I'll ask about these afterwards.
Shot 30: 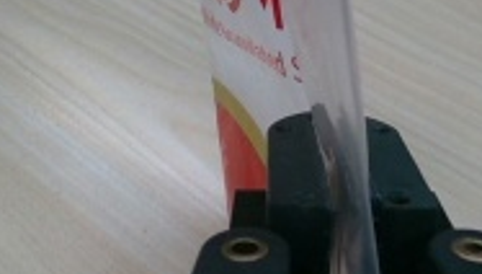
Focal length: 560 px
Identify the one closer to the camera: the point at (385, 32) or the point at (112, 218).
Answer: The point at (112, 218).
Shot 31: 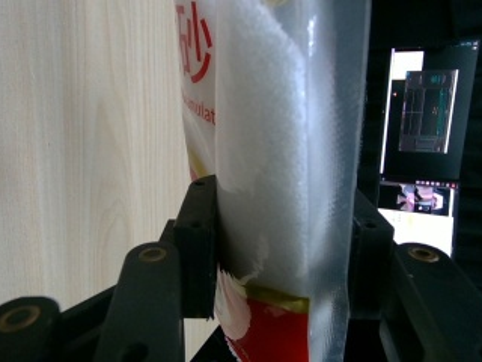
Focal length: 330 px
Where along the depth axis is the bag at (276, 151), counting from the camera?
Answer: ~6.4 cm.
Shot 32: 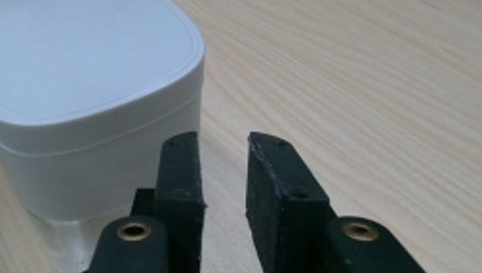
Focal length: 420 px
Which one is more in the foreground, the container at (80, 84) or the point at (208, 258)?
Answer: The container at (80, 84).
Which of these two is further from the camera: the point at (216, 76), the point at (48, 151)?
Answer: The point at (216, 76).
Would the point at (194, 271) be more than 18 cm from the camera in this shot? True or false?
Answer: False.
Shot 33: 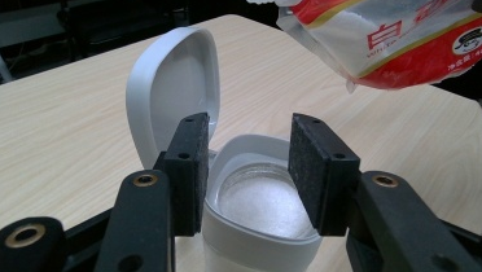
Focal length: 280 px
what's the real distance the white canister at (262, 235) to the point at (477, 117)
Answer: ~41.9 cm.
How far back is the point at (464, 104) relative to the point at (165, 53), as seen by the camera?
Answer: ~30.8 cm.
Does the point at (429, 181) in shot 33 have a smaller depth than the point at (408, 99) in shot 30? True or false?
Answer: False.
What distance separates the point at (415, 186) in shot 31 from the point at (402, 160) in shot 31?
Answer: ~12.9 cm.
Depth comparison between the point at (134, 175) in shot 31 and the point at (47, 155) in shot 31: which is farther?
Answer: The point at (134, 175) in shot 31.
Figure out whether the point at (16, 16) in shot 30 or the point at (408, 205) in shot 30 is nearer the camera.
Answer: The point at (408, 205) in shot 30.
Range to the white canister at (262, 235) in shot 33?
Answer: ~13.9 cm.
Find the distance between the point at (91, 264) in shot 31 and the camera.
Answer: ~24.1 cm.
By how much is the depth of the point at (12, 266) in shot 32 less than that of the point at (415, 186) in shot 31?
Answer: 130.4 cm.
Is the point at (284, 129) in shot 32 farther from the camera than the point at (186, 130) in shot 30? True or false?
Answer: True.
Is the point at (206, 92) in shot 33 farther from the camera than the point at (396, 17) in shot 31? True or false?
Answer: False.
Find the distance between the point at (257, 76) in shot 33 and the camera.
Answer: ~45.8 cm.
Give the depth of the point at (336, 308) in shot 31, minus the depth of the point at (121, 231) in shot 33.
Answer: 2.0 cm.
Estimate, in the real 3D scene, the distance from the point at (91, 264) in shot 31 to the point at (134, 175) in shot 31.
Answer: ~7.9 cm.
